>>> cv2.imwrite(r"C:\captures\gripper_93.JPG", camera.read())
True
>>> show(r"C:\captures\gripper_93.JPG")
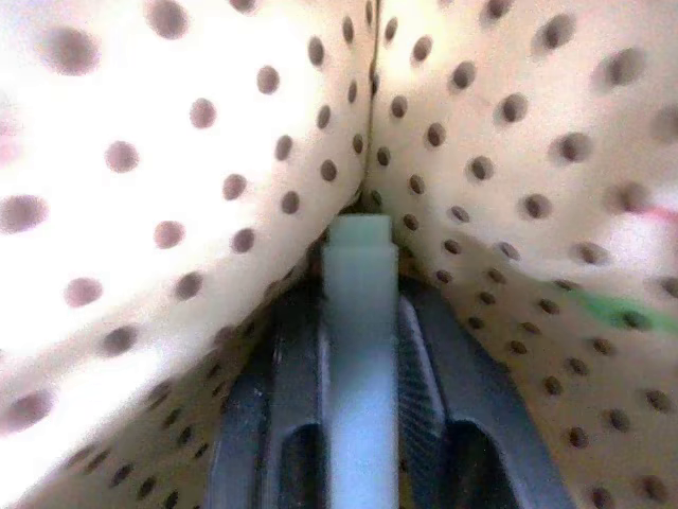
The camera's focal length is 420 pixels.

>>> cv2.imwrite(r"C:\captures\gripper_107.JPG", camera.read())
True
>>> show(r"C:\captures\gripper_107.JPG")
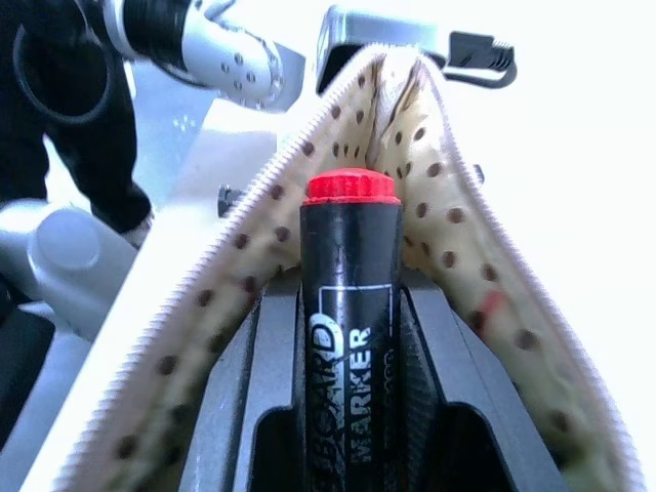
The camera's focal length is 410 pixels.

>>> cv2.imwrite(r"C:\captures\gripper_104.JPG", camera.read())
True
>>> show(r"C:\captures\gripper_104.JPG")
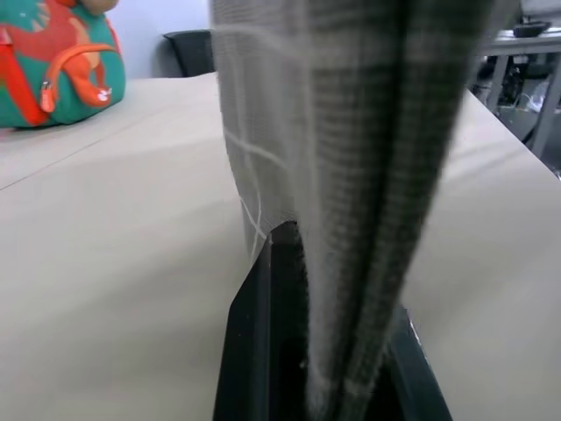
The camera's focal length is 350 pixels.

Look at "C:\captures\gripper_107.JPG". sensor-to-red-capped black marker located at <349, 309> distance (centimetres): 7.2
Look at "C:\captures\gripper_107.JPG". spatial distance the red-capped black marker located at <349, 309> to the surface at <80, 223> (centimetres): 36.3
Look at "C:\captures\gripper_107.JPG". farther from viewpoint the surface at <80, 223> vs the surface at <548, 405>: surface at <80, 223>
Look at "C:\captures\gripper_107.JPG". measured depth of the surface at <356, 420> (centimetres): 7.1
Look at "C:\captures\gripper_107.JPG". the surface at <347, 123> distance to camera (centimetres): 10.1
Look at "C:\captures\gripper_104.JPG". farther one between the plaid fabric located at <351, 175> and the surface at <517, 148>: surface at <517, 148>
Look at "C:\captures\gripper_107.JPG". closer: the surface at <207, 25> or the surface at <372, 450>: surface at <372, 450>
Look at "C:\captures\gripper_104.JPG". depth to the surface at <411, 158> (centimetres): 5.1
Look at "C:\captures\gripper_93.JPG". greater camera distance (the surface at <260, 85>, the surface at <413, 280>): surface at <413, 280>
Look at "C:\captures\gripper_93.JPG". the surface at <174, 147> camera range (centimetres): 5.6
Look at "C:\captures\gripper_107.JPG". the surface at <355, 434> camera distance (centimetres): 7.1
